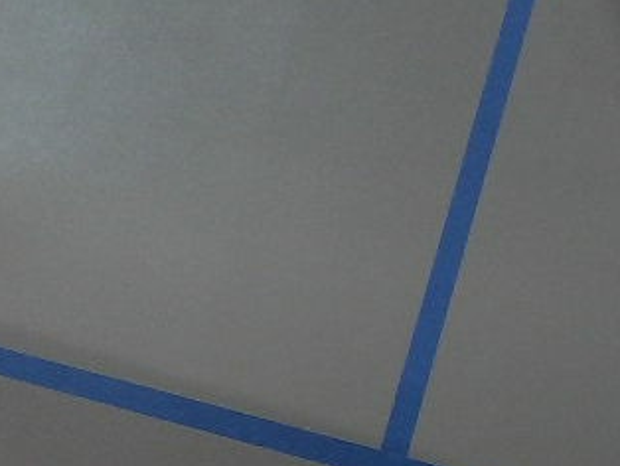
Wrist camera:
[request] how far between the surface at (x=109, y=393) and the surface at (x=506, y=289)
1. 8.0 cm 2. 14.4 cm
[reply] 2
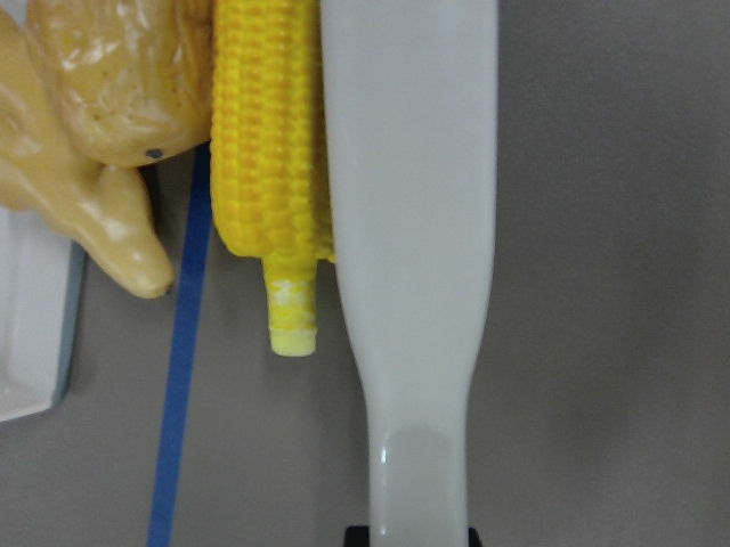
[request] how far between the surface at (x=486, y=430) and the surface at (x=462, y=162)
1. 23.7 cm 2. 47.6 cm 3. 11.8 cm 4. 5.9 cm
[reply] 3
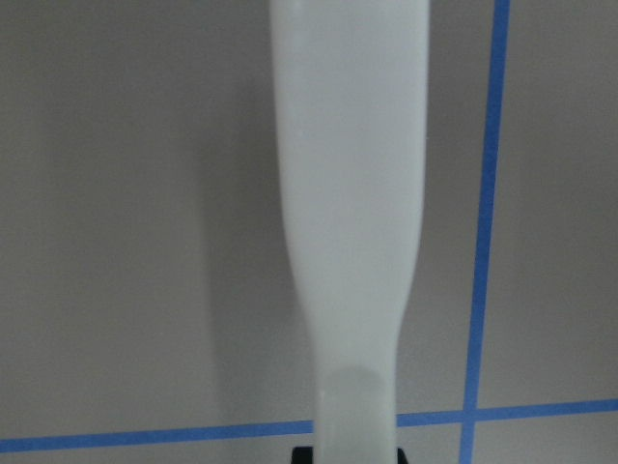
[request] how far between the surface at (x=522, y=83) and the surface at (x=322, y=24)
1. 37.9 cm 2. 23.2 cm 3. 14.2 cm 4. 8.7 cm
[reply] 2
